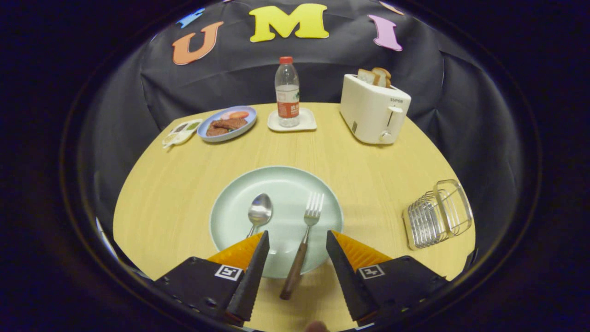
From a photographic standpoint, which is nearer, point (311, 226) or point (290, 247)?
point (290, 247)

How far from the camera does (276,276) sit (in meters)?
0.139

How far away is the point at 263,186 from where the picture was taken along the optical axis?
25.1 cm

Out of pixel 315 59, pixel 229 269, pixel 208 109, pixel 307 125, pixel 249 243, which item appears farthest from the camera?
pixel 208 109

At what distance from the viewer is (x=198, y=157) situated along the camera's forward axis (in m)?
0.320

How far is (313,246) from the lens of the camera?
0.178 metres

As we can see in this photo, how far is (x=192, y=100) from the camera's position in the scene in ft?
1.765

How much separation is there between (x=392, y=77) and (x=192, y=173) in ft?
3.008

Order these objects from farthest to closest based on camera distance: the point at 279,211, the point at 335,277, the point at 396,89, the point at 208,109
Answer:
1. the point at 208,109
2. the point at 396,89
3. the point at 279,211
4. the point at 335,277

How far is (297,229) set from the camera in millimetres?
199

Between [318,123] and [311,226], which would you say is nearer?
[311,226]

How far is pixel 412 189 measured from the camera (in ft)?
0.809

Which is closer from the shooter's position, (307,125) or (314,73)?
(307,125)

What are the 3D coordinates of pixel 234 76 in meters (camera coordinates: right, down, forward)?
(-0.294, -0.481, 0.493)

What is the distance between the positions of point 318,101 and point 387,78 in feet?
1.345

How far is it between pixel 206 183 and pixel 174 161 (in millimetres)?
184

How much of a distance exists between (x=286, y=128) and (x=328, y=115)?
16.4 centimetres

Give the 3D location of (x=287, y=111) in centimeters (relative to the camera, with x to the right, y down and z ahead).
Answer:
(-3.1, -17.0, 35.6)

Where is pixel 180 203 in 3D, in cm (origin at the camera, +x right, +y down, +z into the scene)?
(-24.6, 8.0, 22.4)

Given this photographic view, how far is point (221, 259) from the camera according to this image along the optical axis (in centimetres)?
7.8

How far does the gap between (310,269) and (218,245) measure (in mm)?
130

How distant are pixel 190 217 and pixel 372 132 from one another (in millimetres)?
441

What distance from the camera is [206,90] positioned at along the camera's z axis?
515mm
